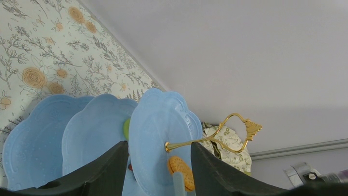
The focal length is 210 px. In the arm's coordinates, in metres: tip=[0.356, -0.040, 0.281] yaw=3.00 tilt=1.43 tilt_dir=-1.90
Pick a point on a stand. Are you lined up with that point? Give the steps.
Stand: at (96, 131)
Where the gripper would land if lowered vertically: (17, 182)
Offset right in the image ≈ 0.055 m
Offset up in the image ≈ 0.073 m
Image right, in the arm's axes = (cos(yaw), sin(yaw)) = (cos(3.00), sin(3.00)) = (-0.990, 0.141)
Image up, in the arm's axes = (-sin(yaw), cos(yaw)) = (-0.141, -0.990)
Move = offset right · image right + offset up · image up = 0.055 · (-0.990, 0.141) + 0.073 · (-0.141, -0.990) = (-0.065, -0.065) m
Goal = tip + move = (0.356, -0.040) + (-0.065, -0.065) = (0.291, -0.105) m
Length of the move = √((-0.065)² + (-0.065)²) = 0.092 m
Lined up (within 0.02 m)? 0.092 ≥ 0.02, so no
